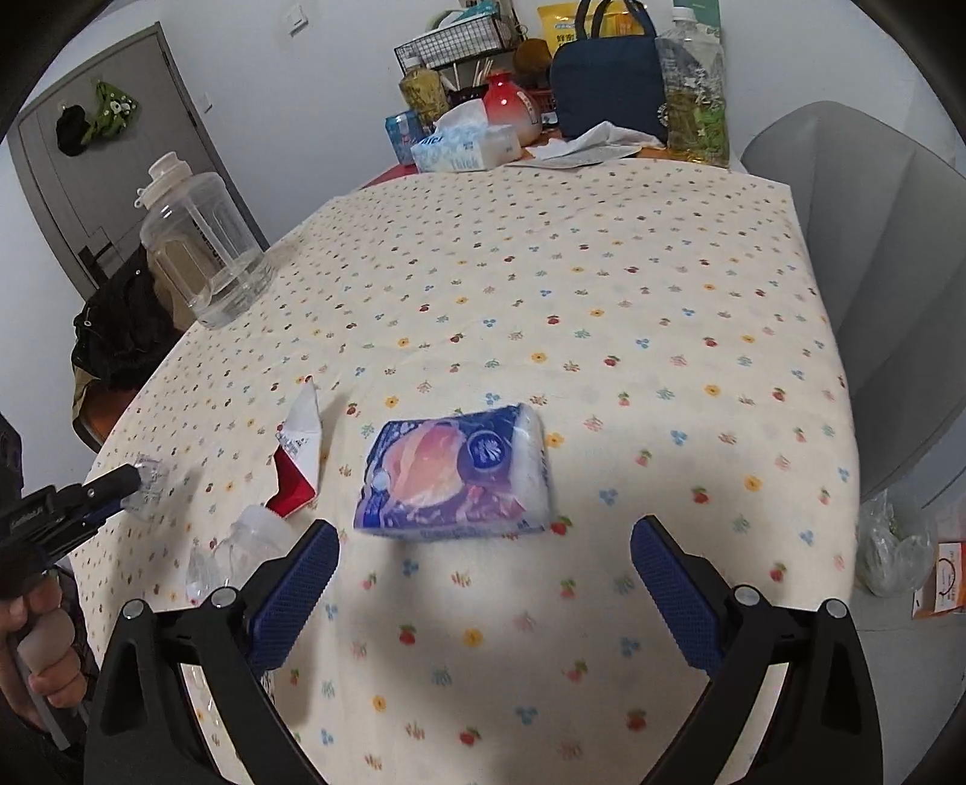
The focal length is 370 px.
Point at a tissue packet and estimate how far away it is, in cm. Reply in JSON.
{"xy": [468, 475], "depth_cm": 13.4}
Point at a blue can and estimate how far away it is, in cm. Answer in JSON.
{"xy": [404, 129], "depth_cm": 51.1}
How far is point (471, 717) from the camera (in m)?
0.097
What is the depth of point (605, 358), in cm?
17.8
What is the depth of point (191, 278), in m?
0.308
